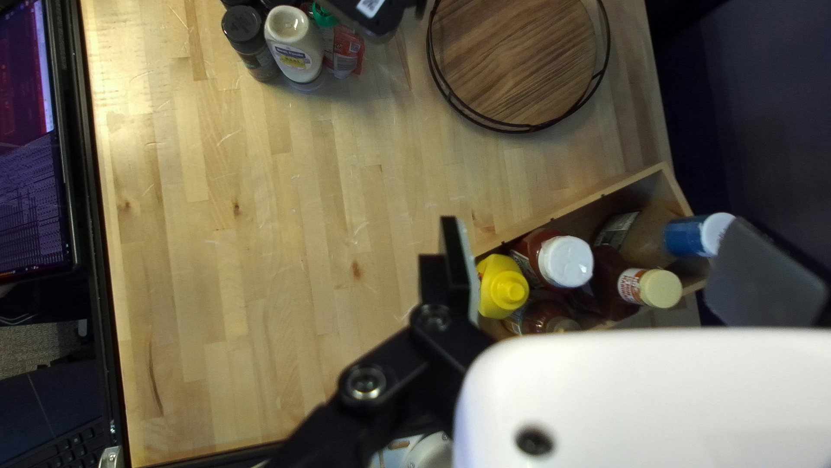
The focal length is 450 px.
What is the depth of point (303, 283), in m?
0.588
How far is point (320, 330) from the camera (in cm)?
58.6
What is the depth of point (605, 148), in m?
0.634
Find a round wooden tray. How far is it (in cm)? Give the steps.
Position in the image: (520, 61)
Edge pixels: (429, 66), (606, 66)
Span in the image = 606 - 429 = 177 px
Real span ≈ 24.1 cm
Distance from the camera = focal length · real span / span in the image = 450 · 24.1 / 177 = 61.3 cm
